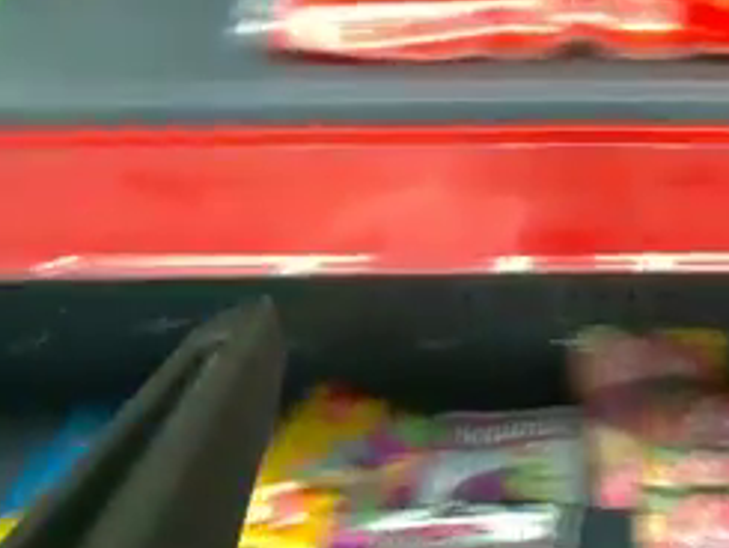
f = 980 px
Checking: how far is point (328, 40) from my camera right now? Reply in plain English.
Answer:
Maybe 298 mm.
Depth of the shelf at (537, 201) from the viewer? Reply in plain English.
Answer:
266 mm, roughly.
Where along the depth axis is point (304, 388), counting from the camera? Reply in plain English.
Answer:
About 753 mm.
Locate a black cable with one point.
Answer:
I don't see any black cable in this image.
